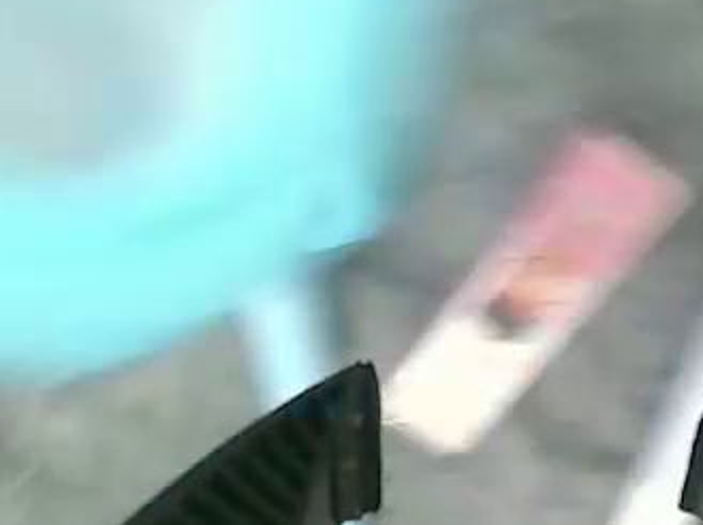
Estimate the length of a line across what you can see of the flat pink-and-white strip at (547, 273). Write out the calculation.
Physical size ≈ 6.5 cm
Opposite edges: (416, 441), (644, 150)
Size in the image = √((644 - 416)² + (441 - 150)²) = 370 px
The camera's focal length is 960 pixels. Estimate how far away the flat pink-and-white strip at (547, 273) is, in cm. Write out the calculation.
Distance from the camera = focal length × physical size / size in the image = 960 × 6.5 / 370 = 16.9 cm
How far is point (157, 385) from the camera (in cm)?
17.4
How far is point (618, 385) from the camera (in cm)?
17.3
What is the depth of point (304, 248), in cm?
16.4
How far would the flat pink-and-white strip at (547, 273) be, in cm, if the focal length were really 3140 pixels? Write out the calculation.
Distance from the camera = focal length × physical size / size in the image = 3140 × 6.5 / 370 = 55.2 cm
